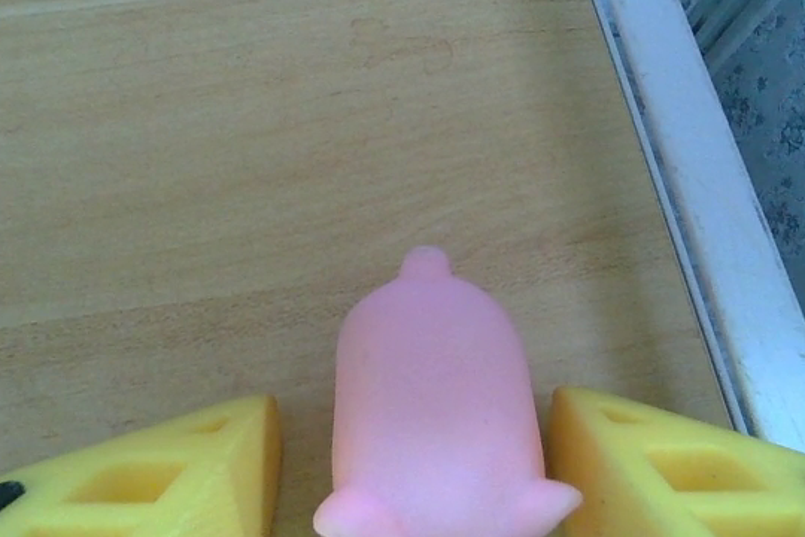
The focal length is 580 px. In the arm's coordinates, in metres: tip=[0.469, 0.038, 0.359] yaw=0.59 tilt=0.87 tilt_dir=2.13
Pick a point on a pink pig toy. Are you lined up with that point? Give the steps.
Pink pig toy: at (439, 449)
Where the gripper would land if it went straight down: (415, 418)
Gap right in the image ≈ 0.002 m
Gap up in the image ≈ -0.005 m
Image right, in the arm's axes = (cos(yaw), sin(yaw)) = (cos(0.59), sin(0.59)) = (0.831, 0.556)
Image up, in the arm's axes = (-sin(yaw), cos(yaw)) = (-0.556, 0.831)
Move = gap right × image right + gap up × image up = 0.002 × (0.831, 0.556) + (-0.005) × (-0.556, 0.831) = (0.004, -0.003) m
Target = tip + move = (0.469, 0.038) + (0.004, -0.003) = (0.473, 0.035) m
Length of the move = √(0.004² + (-0.003)²) = 0.005 m
Lined up (within 0.02 m)? 0.005 < 0.02, so yes
